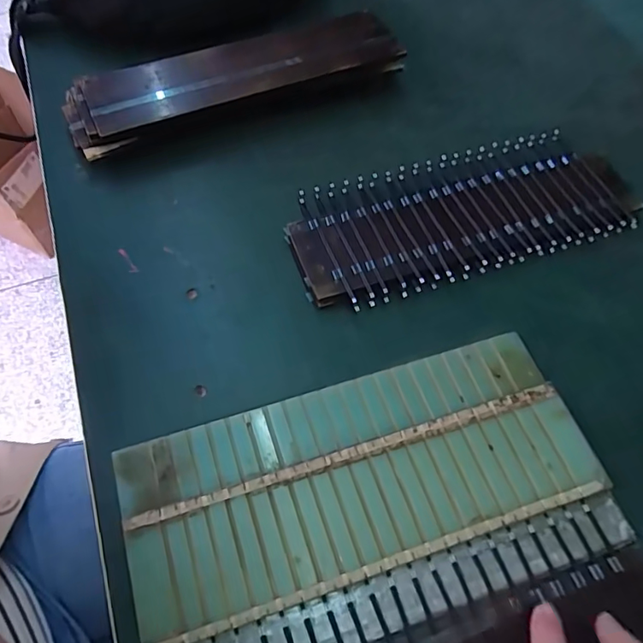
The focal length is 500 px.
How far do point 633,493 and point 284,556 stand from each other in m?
0.209

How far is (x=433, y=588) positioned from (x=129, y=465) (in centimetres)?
17.7

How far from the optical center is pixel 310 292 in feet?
1.126

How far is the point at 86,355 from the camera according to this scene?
1.006 feet

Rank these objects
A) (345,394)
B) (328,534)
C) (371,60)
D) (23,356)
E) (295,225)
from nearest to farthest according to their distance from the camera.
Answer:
(328,534) → (345,394) → (295,225) → (371,60) → (23,356)

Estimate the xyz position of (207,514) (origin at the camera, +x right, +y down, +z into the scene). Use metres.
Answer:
(-0.064, 0.105, 0.277)

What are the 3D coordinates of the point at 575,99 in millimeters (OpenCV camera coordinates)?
(227, -204, 471)

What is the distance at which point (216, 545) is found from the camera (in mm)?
273

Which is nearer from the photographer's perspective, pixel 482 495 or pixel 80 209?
pixel 482 495

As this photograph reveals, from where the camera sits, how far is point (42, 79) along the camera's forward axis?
1.333ft

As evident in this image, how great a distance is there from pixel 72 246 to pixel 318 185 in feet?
0.617

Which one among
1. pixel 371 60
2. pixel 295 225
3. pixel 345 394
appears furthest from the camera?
pixel 371 60

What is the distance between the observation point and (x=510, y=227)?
0.385m

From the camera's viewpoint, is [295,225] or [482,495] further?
[295,225]

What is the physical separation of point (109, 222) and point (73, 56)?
196 mm

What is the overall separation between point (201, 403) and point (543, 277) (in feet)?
0.838

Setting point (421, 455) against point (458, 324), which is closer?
point (421, 455)

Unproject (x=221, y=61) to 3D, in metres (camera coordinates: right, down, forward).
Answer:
(-0.083, -0.214, 0.386)

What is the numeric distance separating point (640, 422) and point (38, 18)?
57.3 centimetres

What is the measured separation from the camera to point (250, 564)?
27.3cm

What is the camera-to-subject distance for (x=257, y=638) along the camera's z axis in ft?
0.862

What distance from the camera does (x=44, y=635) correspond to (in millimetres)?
367

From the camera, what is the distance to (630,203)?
1.348 feet
